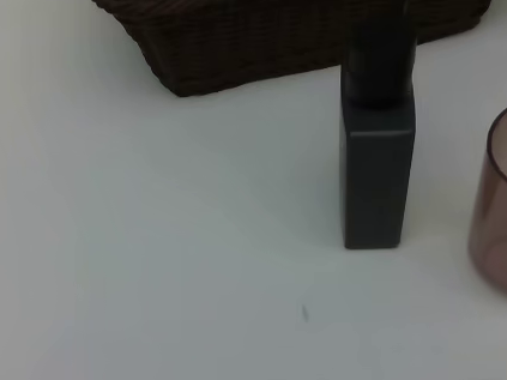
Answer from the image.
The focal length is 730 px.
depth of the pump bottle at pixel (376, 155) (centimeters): 36
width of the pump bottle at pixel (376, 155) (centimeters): 3
